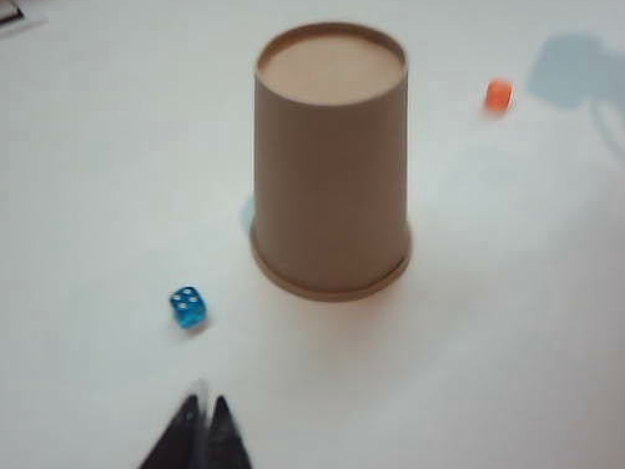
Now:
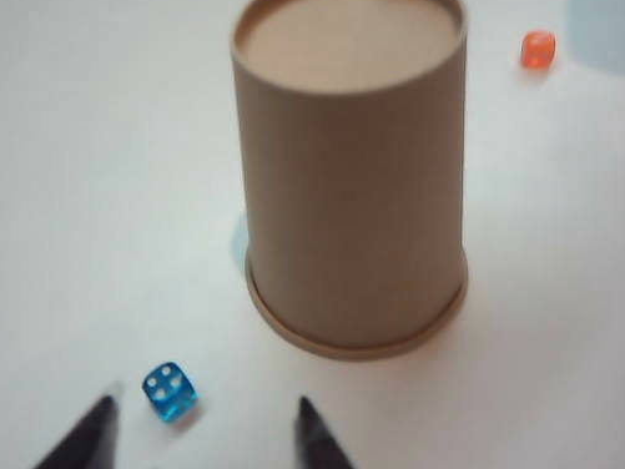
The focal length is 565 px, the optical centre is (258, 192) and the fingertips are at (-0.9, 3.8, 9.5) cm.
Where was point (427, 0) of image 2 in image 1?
[386, 50]
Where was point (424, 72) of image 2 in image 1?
[378, 95]
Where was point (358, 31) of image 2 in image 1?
[341, 67]
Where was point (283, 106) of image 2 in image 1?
[285, 112]
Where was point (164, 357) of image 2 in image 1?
[186, 283]
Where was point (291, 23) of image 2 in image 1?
[298, 56]
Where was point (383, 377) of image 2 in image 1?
[341, 314]
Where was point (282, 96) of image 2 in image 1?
[284, 104]
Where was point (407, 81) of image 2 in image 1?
[366, 100]
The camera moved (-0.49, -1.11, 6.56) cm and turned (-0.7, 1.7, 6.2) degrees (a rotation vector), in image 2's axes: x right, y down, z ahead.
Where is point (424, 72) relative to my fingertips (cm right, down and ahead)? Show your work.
Match in image 1: (378, 95)
Lens distortion: small
With the camera's turn undone = (378, 95) rotated by (0.7, -1.7, -6.2) degrees = (349, 77)
Parallax in x = 349 − 424 = -75 px
Pixels from centre = 349 − 258 = 91 px
Depth = (focal length × move right − pixels from centre × move ahead) ÷ parallax = (565 × (-0.49) − 91 × 6.56) ÷ (-75) = (-276.85 − 596.96) ÷ (-75) = -873.81 ÷ (-75) = 11.7 cm
Right of the camera = (x − centre x) × depth ÷ focal length = (424 − 258) × 11.7 ÷ 565 = 3.4 cm
Down from the camera = (y − centre y) × depth ÷ focal length = (72 − 192) × 11.7 ÷ 565 = -2.5 cm
Offset = (right, down, depth) − fingertips = (3.4, -2.5, 11.7) − (-0.9, 3.8, 9.5) = (4.3, -6.3, 2.2) cm
Is that point where the fingertips would close? no
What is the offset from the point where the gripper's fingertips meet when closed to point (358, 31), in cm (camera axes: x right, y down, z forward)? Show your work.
Match in image 1: (341, 67)
Lens distortion: small
With the camera's turn undone = (341, 67) rotated by (0.7, -1.7, -6.2) degrees = (310, 53)
Parallax in x = 310 − 358 = -48 px
Pixels from centre = 310 − 258 = 52 px
Depth = (focal length × move right − pixels from centre × move ahead) ÷ parallax = (565 × (-0.49) − 52 × 6.56) ÷ (-48) = (-276.85 − 341.12) ÷ (-48) = -617.97 ÷ (-48) = 12.9 cm
Right of the camera = (x − centre x) × depth ÷ focal length = (358 − 258) × 12.9 ÷ 565 = 2.3 cm
Down from the camera = (y − centre y) × depth ÷ focal length = (31 − 192) × 12.9 ÷ 565 = -3.7 cm
Offset = (right, down, depth) − fingertips = (2.3, -3.7, 12.9) − (-0.9, 3.8, 9.5) = (3.2, -7.5, 3.4) cm
Is that point where the fingertips would close? no
